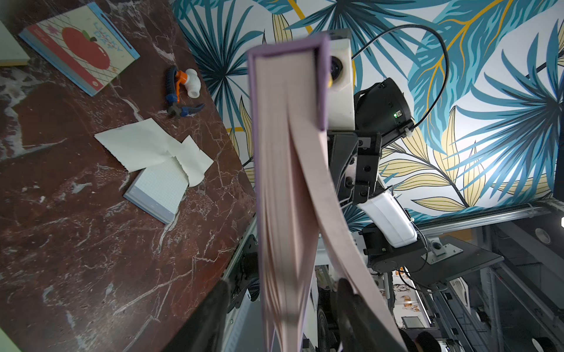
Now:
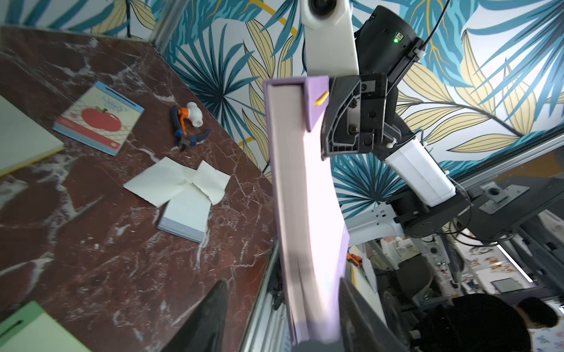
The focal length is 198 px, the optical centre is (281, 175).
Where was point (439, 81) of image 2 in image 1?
[423, 140]
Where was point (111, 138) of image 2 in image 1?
[94, 75]
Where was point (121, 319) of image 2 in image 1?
[53, 296]
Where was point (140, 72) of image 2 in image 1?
[143, 13]
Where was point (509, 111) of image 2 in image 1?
[465, 184]
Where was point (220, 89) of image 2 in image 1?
[224, 68]
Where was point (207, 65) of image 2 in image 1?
[218, 38]
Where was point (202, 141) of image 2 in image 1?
[192, 114]
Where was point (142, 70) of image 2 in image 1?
[147, 12]
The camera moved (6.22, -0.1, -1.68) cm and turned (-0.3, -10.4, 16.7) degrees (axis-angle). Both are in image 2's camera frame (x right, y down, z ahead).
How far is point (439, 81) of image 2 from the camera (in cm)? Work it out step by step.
Match in image 1: (423, 140)
Lens distortion: small
Without the rotation = (423, 140) rotated by (0.3, 10.4, -16.7) degrees = (466, 82)
Shift in x = 466 - 439 = 27 px
Pixels from centre = 466 - 281 = 185 px
Depth = (focal length * move right - pixels from centre * move ahead) / shift = (198 * 6.22 - 185 * (-1.68)) / 27 = (1231.56 - (-310.8)) / 27 = 1542.36 / 27 = 57.1 cm
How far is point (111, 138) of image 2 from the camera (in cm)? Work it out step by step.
Match in image 1: (94, 75)
Lens distortion: small, but non-square pixels can throw off triangulation
Depth by eye ~ 39.3 cm
